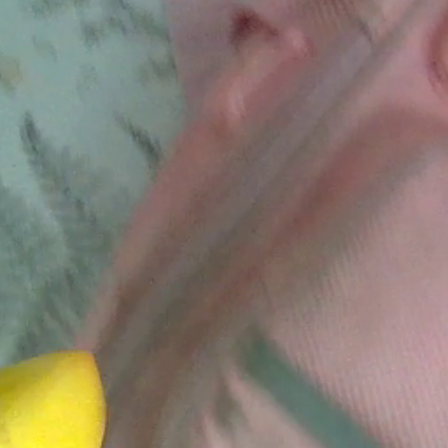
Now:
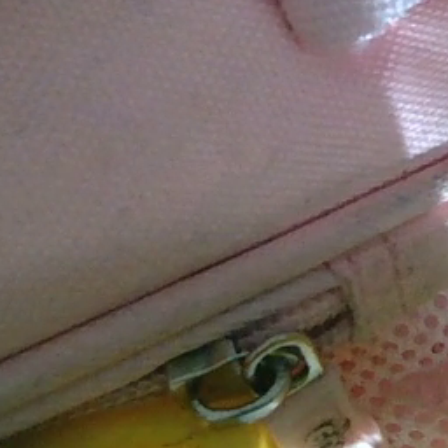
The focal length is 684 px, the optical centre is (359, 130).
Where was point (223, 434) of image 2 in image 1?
on the gripper
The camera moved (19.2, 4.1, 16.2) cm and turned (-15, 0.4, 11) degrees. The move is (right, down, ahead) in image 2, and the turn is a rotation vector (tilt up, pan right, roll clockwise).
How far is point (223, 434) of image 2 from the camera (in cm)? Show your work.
In image 1: it moves with the camera, so can't triangulate
Estimated depth ≈ 7.0 cm
